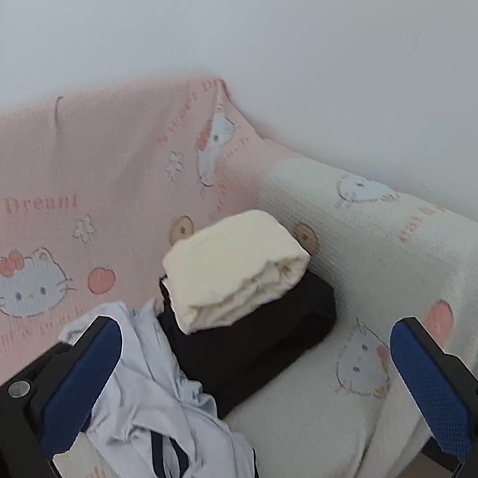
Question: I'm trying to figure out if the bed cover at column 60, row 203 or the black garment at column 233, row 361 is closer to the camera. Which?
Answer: the black garment

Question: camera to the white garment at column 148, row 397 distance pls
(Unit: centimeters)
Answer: 36.4 centimeters

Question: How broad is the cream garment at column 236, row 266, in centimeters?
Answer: 18.3 centimeters

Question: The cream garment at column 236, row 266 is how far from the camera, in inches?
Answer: 16.3 inches

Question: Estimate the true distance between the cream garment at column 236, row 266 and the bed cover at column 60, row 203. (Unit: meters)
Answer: 0.465 meters

